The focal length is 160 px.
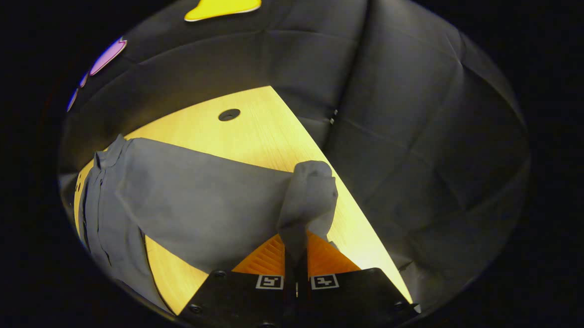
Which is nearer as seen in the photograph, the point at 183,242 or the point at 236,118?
the point at 183,242

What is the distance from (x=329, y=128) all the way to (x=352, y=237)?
1.526 feet

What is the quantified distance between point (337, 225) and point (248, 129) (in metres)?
0.243

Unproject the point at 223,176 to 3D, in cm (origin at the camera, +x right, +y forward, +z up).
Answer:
(-9.5, 20.5, -1.9)

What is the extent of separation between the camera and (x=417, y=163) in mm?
395

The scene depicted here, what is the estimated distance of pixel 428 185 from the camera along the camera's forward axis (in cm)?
40.7

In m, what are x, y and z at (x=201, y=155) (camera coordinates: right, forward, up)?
(-0.151, 0.234, 0.017)

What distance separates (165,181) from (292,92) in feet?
1.434

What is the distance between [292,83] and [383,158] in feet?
1.277

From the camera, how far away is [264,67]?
0.370m

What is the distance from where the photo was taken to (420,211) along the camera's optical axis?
461 mm

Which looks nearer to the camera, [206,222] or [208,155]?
[206,222]

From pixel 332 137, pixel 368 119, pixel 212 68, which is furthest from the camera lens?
pixel 332 137

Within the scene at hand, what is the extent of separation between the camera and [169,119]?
13.88 inches

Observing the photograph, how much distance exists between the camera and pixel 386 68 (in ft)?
0.952

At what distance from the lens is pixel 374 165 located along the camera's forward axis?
0.485m

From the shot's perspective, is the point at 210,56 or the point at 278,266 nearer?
the point at 278,266

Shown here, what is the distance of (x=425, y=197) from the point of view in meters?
0.430

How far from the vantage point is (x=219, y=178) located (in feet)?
0.663

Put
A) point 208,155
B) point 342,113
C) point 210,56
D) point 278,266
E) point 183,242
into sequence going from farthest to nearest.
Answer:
1. point 342,113
2. point 210,56
3. point 208,155
4. point 183,242
5. point 278,266

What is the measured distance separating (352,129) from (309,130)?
156 mm

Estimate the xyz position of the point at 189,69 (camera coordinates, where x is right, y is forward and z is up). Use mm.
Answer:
(-258, 268, 273)

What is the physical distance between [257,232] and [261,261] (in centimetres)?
7.0
